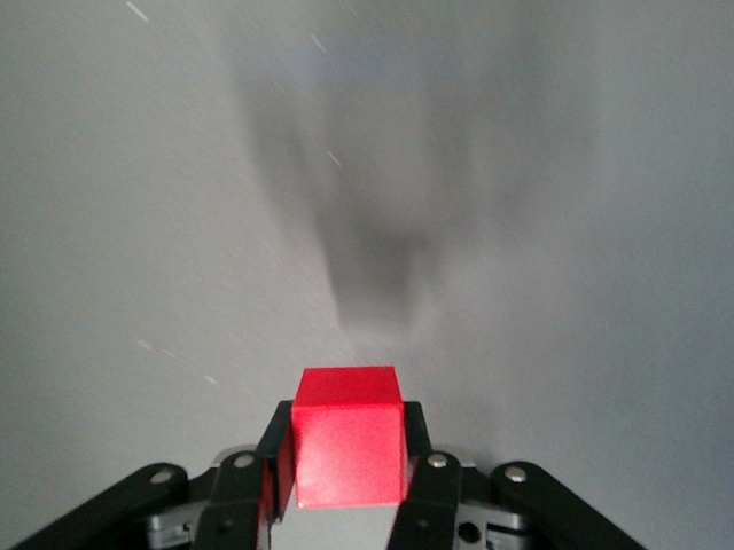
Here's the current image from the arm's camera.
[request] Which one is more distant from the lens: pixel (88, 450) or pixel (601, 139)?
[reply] pixel (88, 450)
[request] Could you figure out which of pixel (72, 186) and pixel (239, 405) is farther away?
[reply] pixel (239, 405)
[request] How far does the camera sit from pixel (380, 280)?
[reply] ~20.6 cm
